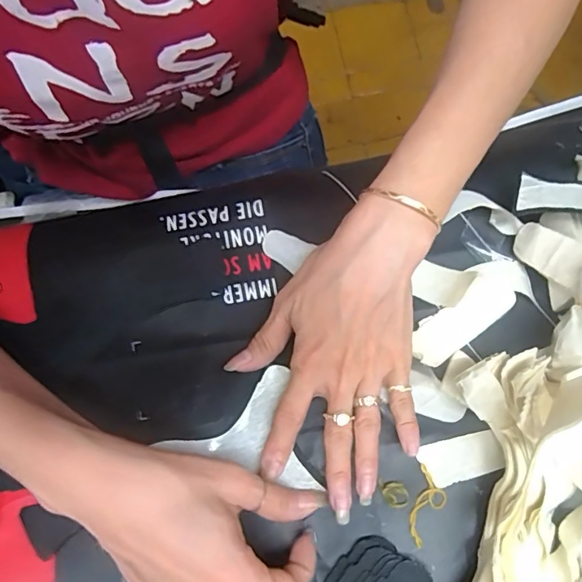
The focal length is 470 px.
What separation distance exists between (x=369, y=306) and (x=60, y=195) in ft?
1.082

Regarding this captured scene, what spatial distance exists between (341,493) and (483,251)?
0.184 meters

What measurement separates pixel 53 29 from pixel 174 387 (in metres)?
0.195

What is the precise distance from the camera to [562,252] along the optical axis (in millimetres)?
274

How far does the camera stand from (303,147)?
0.504 metres

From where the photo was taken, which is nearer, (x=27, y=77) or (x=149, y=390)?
(x=27, y=77)

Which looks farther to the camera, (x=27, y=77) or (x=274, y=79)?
(x=274, y=79)

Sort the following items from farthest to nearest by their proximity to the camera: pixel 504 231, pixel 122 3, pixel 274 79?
pixel 274 79 > pixel 504 231 > pixel 122 3

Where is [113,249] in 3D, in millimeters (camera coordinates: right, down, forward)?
(-116, -23, 358)

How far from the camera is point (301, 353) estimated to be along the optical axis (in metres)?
0.289

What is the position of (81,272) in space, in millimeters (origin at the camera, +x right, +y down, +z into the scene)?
(-137, -7, 355)

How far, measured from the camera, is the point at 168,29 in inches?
10.62

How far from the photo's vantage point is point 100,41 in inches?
10.78

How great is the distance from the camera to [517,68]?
27.6cm

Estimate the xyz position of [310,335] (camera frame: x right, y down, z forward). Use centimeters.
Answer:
(1.5, 2.9, 28.6)

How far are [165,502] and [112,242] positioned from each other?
0.647 feet

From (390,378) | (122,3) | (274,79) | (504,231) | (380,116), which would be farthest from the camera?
(380,116)

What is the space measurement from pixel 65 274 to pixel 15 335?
1.99 inches

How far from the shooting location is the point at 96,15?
10.09 inches

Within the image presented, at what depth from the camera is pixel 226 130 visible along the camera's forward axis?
0.458 metres

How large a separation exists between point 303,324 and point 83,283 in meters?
0.161

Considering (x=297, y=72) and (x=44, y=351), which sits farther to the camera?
(x=297, y=72)

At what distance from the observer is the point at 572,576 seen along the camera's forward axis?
0.221 meters
